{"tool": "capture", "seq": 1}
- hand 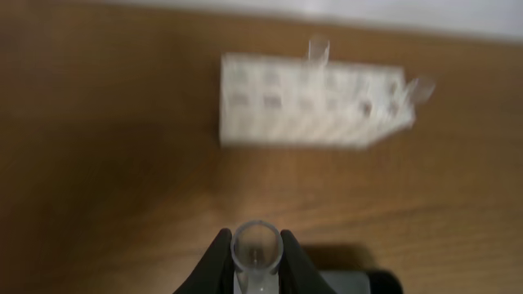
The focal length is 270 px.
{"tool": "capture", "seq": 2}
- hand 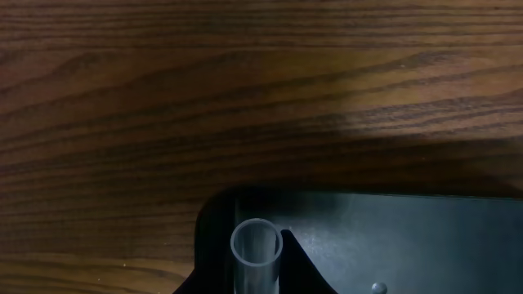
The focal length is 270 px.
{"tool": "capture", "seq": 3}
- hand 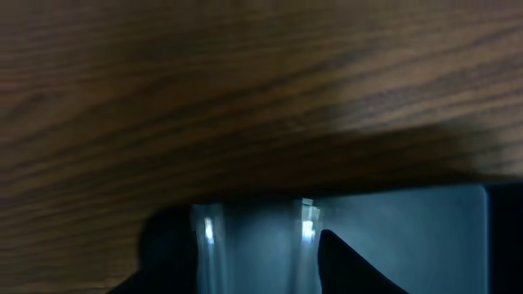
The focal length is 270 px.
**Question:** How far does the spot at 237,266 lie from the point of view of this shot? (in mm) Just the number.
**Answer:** 157

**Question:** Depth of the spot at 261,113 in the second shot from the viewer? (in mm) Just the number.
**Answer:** 147

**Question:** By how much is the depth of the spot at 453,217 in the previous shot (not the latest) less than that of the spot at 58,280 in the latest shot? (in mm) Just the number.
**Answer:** 29

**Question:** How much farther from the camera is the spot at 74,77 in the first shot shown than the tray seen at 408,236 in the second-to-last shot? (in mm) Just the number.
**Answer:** 165

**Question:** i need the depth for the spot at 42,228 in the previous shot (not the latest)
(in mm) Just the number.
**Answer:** 161

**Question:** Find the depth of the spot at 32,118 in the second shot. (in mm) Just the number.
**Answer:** 157

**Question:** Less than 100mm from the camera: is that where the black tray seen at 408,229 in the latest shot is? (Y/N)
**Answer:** N.

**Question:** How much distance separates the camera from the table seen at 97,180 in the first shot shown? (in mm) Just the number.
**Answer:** 281

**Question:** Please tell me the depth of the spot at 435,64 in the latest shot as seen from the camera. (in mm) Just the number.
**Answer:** 142

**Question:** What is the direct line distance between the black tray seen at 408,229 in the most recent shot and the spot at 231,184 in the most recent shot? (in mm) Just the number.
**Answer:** 104

